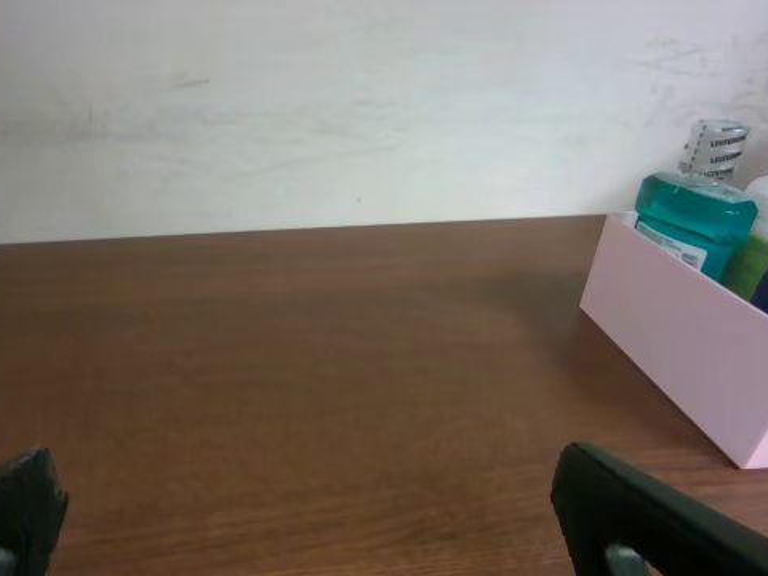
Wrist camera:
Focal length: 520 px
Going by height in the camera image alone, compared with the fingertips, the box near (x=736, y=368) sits higher.
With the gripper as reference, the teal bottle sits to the right.
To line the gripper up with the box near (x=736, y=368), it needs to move 25.8 cm right.
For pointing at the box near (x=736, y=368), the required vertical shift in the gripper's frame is down.
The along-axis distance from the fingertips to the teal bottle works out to 27.1 cm.
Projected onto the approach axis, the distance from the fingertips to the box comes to 19.0 cm.
